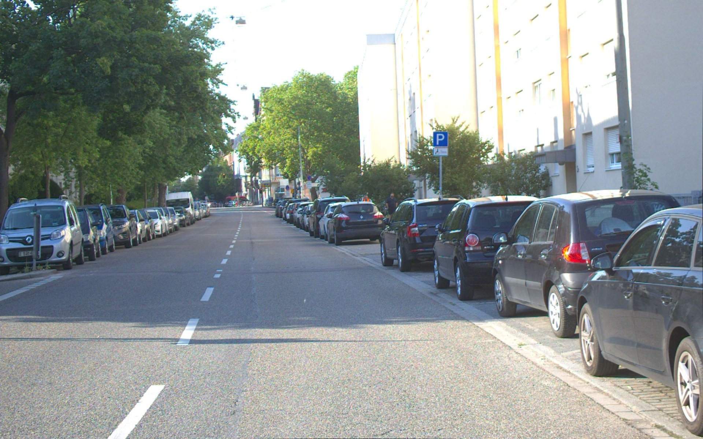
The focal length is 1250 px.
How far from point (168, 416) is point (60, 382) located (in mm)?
2254

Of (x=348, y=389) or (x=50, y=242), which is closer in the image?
(x=348, y=389)

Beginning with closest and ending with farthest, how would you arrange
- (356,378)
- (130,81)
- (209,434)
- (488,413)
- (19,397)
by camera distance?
(209,434) < (488,413) < (19,397) < (356,378) < (130,81)

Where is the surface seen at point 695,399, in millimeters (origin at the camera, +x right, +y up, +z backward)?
(2233, -1179, -8084)

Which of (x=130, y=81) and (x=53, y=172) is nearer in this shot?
(x=130, y=81)

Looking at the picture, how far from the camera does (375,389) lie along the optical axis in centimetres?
1066

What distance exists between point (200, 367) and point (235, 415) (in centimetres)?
280

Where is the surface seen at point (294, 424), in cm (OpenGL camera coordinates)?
(-39, -150, -903)

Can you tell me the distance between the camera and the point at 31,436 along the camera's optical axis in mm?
8557

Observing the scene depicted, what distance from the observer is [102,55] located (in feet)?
145

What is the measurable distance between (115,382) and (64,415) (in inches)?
71.7

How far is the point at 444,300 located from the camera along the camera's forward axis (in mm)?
19713

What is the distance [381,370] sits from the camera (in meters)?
11.8

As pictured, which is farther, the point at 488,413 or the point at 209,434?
the point at 488,413

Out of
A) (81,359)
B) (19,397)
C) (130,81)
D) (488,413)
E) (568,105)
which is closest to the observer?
(488,413)

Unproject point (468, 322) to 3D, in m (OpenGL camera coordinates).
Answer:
(1.52, -1.37, -16.05)

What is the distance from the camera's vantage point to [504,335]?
14.5 meters

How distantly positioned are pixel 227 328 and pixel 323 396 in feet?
19.0

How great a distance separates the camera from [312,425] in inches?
351

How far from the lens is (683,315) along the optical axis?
8.14 metres

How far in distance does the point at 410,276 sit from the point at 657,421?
667 inches

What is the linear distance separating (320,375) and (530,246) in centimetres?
432

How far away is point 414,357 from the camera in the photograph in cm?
1275
